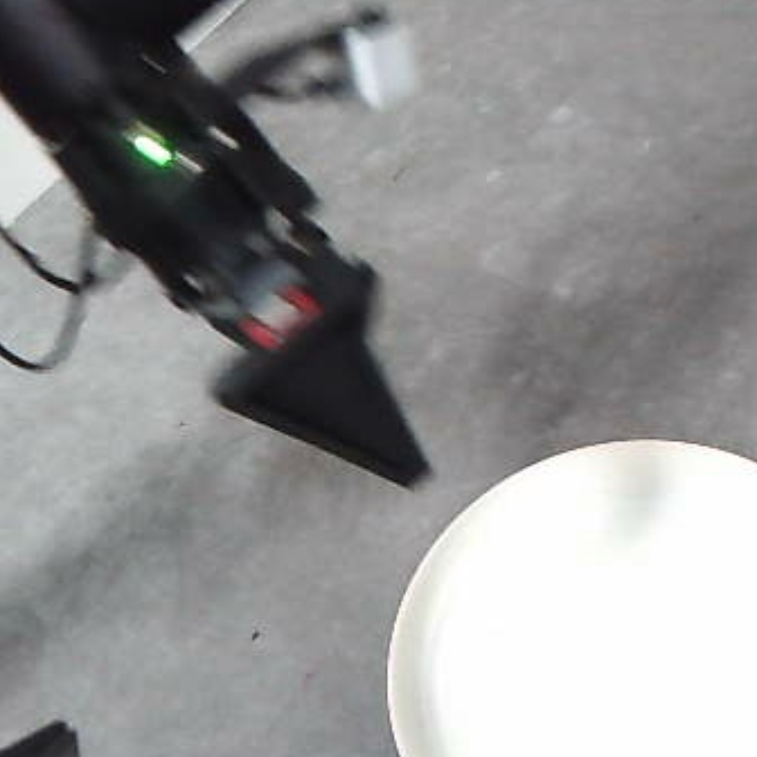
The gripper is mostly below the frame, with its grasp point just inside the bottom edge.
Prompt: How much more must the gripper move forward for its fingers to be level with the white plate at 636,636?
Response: About 29.0 cm.

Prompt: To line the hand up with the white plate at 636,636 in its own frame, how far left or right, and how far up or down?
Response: You'd move 8.1 cm to the right and 14.1 cm down.

